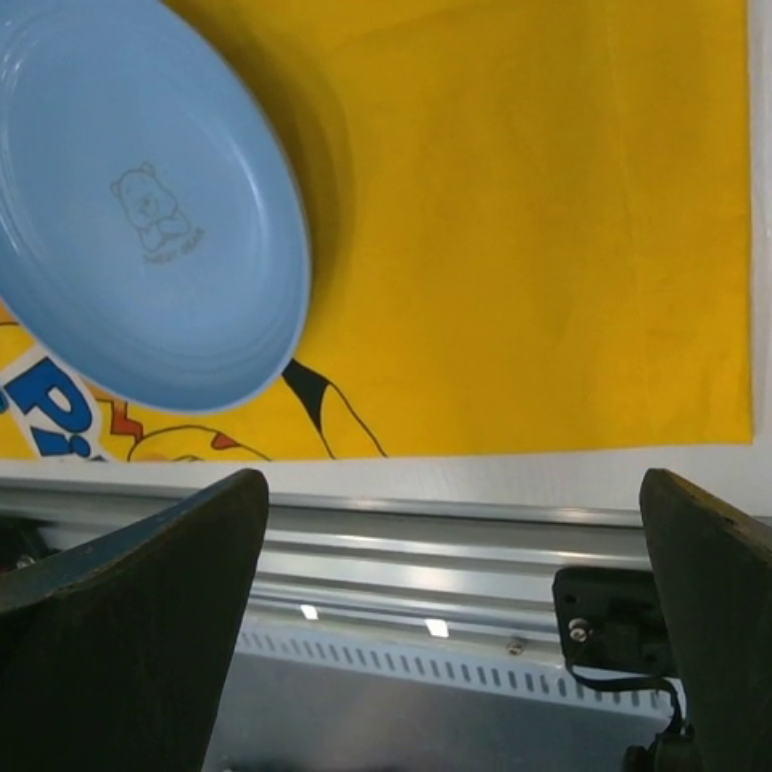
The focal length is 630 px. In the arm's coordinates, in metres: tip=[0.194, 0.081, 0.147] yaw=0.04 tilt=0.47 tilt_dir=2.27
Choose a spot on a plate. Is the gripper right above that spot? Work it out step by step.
Plate: pixel (131, 209)
Where the gripper would land: (553, 289)
Error right in the image ≈ -0.206 m
Error up in the image ≈ 0.018 m
Image right, in the arm's axes = (cos(yaw), sin(yaw)) = (cos(0.04), sin(0.04)) = (0.999, 0.040)
Image up, in the arm's axes = (-sin(yaw), cos(yaw)) = (-0.040, 0.999)
Move = error right × image right + error up × image up = -0.206 × (0.999, 0.040) + 0.018 × (-0.040, 0.999) = (-0.207, 0.010) m
Goal = tip + move = (0.194, 0.081) + (-0.207, 0.010) = (-0.013, 0.091) m
Length of the move = √((-0.207)² + 0.010²) = 0.207 m
Lined up (within 0.02 m)? 0.207 ≥ 0.02, so no
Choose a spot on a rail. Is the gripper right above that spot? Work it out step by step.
Rail: pixel (438, 547)
Where the gripper would land: (553, 289)
Error right in the image ≈ -0.057 m
Error up in the image ≈ -0.166 m
Image right, in the arm's axes = (cos(yaw), sin(yaw)) = (cos(0.04), sin(0.04)) = (0.999, 0.040)
Image up, in the arm's axes = (-sin(yaw), cos(yaw)) = (-0.040, 0.999)
Move = error right × image right + error up × image up = -0.057 × (0.999, 0.040) + (-0.166) × (-0.040, 0.999) = (-0.050, -0.168) m
Goal = tip + move = (0.194, 0.081) + (-0.050, -0.168) = (0.144, -0.087) m
Length of the move = √((-0.050)² + (-0.168)²) = 0.175 m
Lined up (within 0.02 m)? 0.175 ≥ 0.02, so no
